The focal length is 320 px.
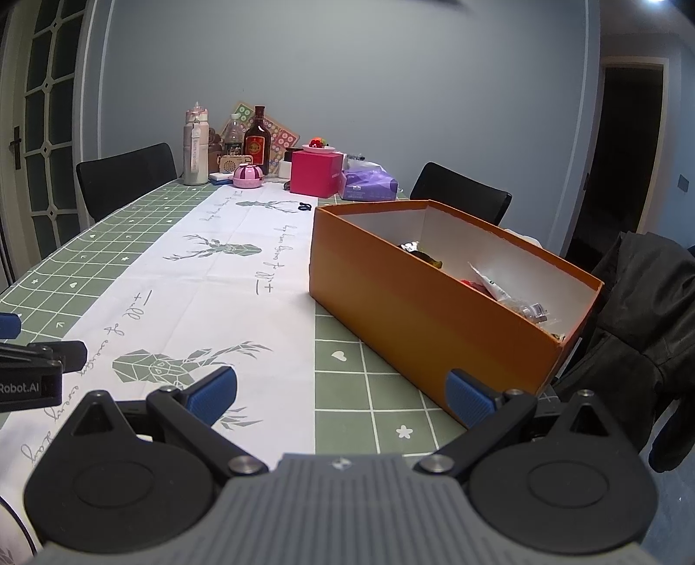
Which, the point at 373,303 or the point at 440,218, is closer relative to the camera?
the point at 373,303

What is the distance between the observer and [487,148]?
111.5 cm

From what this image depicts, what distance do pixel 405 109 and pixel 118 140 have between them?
1.132m

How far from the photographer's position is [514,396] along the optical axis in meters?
0.083

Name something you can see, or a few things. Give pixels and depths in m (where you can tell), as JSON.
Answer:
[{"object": "dark jacket", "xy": [643, 326]}, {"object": "open orange box", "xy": [434, 304], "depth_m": 0.255}]

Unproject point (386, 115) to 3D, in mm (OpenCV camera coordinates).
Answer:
(140, -594, 1049)

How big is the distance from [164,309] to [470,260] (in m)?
0.414

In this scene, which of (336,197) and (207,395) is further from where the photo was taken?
(336,197)

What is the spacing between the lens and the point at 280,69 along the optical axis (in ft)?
3.093

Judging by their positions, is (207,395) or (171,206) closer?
(207,395)

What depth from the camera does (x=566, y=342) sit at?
7.01 inches

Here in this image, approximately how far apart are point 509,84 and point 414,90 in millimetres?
405

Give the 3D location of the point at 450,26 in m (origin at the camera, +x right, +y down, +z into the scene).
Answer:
(0.384, -0.947, 0.880)

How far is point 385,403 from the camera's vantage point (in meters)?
0.269

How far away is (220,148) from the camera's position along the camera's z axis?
1021mm

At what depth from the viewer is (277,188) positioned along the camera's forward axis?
35.98 inches

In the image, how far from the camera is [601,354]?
1.610ft

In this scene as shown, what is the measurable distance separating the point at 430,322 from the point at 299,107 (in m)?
1.022
